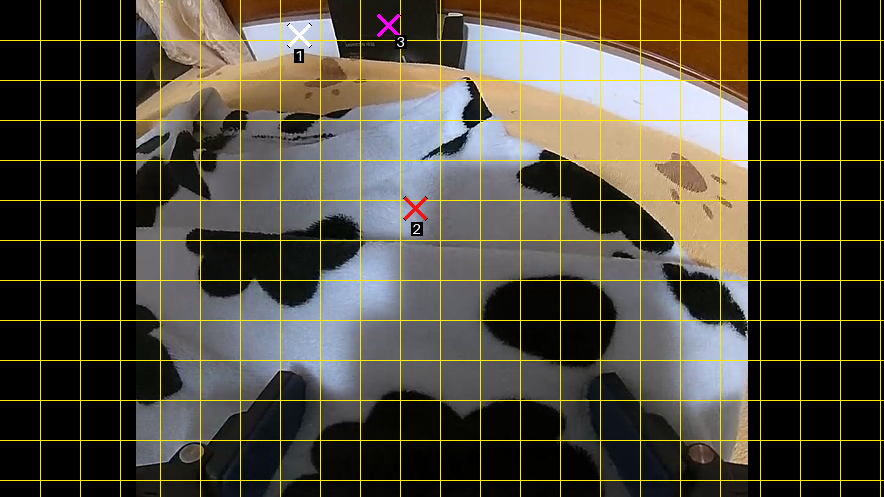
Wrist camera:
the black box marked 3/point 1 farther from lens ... point 1
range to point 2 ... 16.2 cm
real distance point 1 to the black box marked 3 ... 14.9 cm
